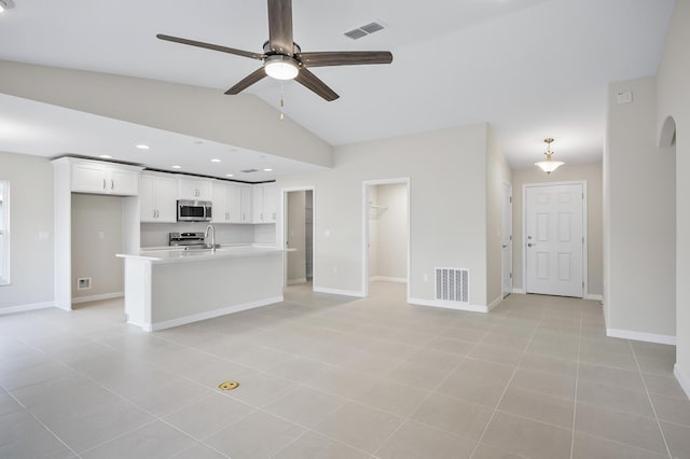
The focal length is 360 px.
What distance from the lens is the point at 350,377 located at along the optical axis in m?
3.02

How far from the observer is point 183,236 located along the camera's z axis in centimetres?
744

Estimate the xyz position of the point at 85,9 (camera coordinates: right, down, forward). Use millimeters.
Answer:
(-1870, -1590, 2588)

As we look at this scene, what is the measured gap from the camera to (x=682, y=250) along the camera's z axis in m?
2.74

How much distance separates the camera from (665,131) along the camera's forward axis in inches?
139

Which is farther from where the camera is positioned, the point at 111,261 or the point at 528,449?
the point at 111,261

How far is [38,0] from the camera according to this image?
2.42 m

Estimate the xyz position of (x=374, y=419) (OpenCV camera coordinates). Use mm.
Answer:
(195, 1250, 2357)

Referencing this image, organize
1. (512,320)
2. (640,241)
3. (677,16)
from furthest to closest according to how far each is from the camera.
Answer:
(512,320)
(640,241)
(677,16)

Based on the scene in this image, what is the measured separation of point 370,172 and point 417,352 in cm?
365

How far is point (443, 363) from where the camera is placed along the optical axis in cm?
332

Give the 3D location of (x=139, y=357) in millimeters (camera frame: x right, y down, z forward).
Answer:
(-1975, 1229, 3451)

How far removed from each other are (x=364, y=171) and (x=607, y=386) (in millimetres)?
4660

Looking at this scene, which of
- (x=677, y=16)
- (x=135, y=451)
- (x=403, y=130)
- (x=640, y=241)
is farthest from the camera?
(x=403, y=130)

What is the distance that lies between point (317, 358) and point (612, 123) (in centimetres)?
415

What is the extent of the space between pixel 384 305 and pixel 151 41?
458cm

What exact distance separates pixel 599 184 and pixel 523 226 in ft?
4.75

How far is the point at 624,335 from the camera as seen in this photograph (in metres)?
4.03

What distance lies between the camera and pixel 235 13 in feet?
9.55

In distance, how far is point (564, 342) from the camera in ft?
13.1

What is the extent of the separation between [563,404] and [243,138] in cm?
469

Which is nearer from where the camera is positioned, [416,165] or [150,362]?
[150,362]

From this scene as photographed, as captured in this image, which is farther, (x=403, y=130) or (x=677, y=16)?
(x=403, y=130)
